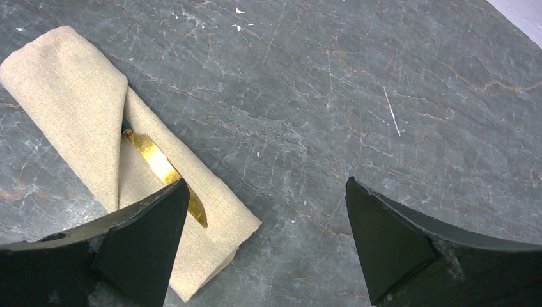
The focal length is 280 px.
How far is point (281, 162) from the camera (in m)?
0.304
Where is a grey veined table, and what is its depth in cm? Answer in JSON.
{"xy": [383, 77], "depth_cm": 37.0}
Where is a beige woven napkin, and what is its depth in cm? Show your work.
Position in the image: (70, 109)
Opposite edges: (87, 187), (161, 121)
Size in pixels = √((161 - 87)² + (187 - 121)²) = 99 px
True size ≈ 8.5 cm
Distance from the camera = focal length · true size / size in pixels = 280 · 8.5 / 99 = 24.0 cm
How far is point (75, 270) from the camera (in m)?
0.063
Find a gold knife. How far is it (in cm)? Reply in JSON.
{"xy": [163, 169], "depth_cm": 25.5}
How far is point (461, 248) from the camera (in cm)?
6.1
